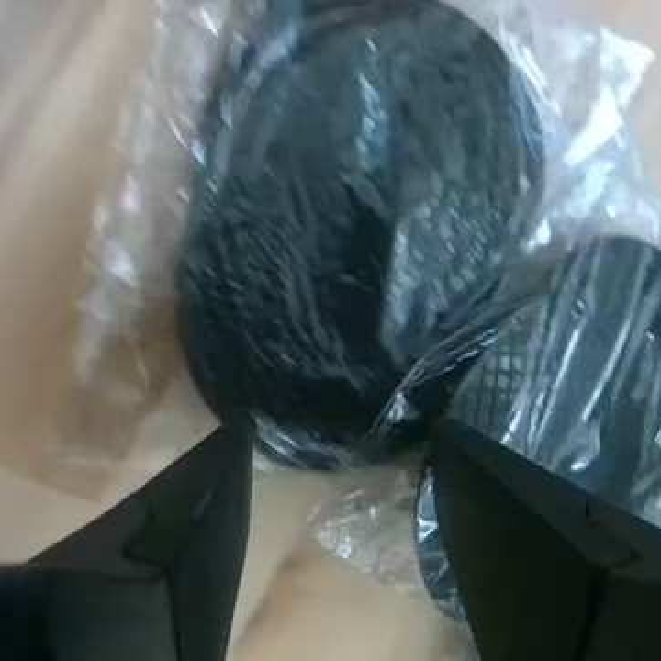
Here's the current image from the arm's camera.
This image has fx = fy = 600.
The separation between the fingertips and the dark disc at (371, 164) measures 5 centimetres.
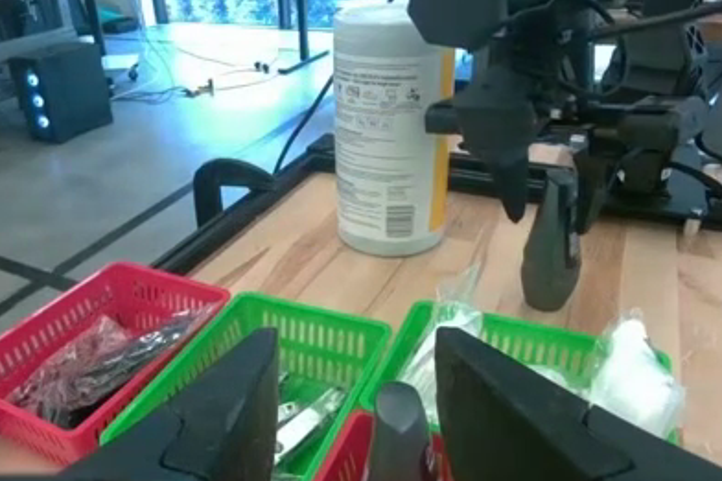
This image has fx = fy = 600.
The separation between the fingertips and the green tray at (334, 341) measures 29 centimetres.
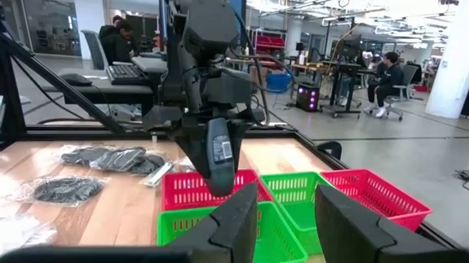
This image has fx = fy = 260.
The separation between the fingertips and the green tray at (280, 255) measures 26 centimetres.
